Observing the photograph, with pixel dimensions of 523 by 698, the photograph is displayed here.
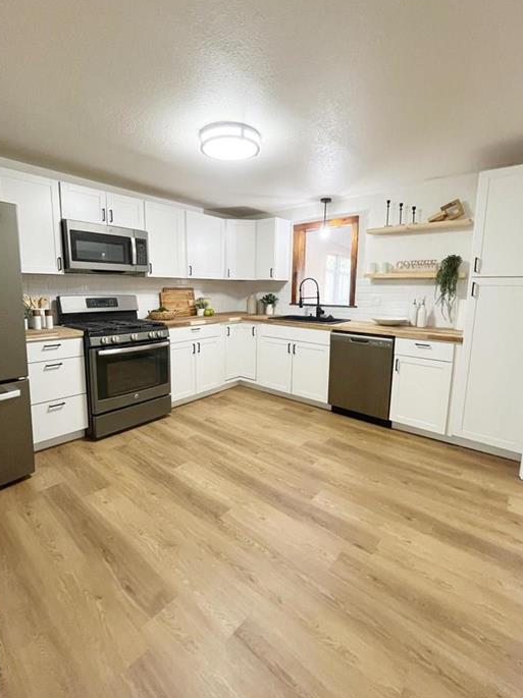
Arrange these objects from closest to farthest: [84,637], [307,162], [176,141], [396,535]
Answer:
[84,637], [396,535], [176,141], [307,162]

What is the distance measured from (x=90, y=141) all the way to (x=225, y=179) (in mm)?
1253

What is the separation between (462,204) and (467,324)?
1.26 m

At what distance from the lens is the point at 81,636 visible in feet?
4.30

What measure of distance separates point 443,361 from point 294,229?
260 cm

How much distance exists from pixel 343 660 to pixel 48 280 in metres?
3.40

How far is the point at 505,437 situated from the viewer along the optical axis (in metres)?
2.68

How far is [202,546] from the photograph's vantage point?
1.77 meters

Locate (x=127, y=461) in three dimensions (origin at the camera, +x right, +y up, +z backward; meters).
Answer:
(-1.03, -0.86, -2.56)

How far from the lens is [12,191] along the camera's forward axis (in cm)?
248

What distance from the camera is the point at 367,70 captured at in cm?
157

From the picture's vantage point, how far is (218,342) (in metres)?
4.00

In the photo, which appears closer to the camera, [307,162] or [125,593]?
[125,593]

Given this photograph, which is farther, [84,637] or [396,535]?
[396,535]

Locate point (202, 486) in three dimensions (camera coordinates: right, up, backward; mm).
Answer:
(-405, -926, -2274)

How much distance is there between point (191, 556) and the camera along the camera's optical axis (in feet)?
5.58

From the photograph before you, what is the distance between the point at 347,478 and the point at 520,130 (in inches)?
104

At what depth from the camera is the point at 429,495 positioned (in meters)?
2.25

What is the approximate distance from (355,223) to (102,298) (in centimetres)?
297

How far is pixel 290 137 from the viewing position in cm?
227

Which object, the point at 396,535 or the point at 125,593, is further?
the point at 396,535

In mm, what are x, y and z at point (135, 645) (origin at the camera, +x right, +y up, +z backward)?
(-480, -1115, -1289)

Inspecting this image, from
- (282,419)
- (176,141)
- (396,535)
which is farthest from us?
(282,419)
